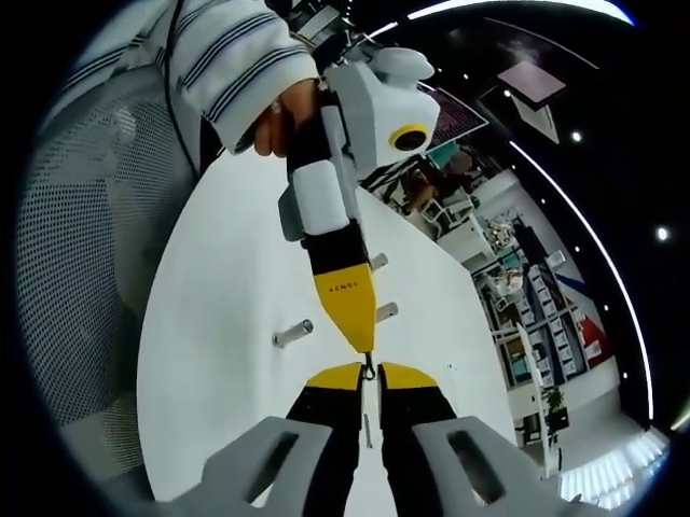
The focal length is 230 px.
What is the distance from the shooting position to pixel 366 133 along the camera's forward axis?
120mm

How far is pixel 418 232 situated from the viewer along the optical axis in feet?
2.595

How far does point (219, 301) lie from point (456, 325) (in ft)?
2.086

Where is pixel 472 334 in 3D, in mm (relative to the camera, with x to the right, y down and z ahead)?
(404, 251, 717)

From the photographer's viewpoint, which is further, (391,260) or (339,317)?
(391,260)

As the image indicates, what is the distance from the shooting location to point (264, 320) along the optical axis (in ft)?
0.781

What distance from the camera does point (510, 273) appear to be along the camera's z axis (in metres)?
3.335

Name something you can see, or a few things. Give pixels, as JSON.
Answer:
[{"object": "cotter pin", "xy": [367, 414]}]

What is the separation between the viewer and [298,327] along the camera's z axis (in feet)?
0.682

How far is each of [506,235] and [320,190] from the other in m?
4.786

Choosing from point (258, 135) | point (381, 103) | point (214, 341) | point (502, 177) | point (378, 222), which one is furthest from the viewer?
point (502, 177)

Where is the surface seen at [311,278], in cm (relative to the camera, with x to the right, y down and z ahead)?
(-6.9, 2.1, 32.2)

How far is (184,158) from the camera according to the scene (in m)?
0.207

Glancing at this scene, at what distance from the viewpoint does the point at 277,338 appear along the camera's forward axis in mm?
234

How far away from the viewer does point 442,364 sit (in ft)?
1.536

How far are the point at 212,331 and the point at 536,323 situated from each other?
17.481 ft

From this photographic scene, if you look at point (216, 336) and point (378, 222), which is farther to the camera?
point (378, 222)

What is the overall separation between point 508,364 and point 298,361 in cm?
500.5
